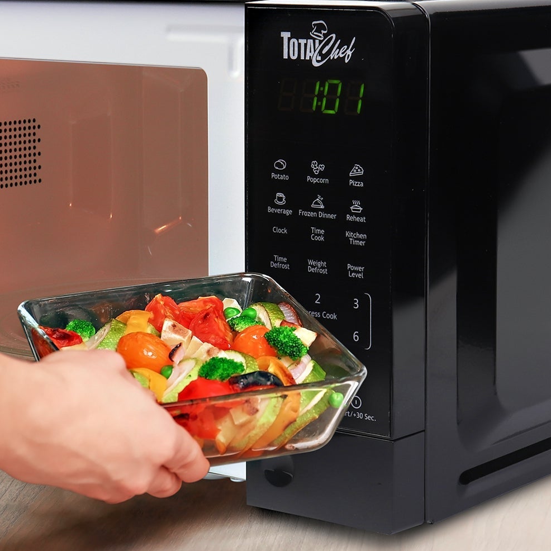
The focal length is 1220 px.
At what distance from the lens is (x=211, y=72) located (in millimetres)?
731

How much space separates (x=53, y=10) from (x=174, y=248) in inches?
17.0

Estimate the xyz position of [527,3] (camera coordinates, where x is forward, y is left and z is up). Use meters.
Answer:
(0.74, -0.15, 0.16)

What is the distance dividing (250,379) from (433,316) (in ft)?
0.49

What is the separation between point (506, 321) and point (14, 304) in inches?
18.8

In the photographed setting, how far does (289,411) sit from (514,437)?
22 cm

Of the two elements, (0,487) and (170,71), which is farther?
(170,71)

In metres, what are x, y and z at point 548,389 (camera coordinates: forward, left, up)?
(0.80, -0.17, -0.07)

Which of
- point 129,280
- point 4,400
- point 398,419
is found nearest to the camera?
point 4,400

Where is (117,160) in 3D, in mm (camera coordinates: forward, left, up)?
(1181, 155, 112)

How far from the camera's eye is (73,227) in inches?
44.6

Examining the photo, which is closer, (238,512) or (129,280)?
(238,512)

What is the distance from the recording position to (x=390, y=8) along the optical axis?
66 cm

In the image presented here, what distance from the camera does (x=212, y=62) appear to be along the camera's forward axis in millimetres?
727

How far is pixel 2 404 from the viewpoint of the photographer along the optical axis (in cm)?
52

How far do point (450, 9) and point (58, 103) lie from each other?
1.72 ft

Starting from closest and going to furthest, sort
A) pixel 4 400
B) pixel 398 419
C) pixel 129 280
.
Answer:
pixel 4 400, pixel 398 419, pixel 129 280

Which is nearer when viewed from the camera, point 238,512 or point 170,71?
point 238,512

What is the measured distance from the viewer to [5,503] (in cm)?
77

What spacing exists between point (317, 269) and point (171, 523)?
7.1 inches

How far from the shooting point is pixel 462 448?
74 centimetres

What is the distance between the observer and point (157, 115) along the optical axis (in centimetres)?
122

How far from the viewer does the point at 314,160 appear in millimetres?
699
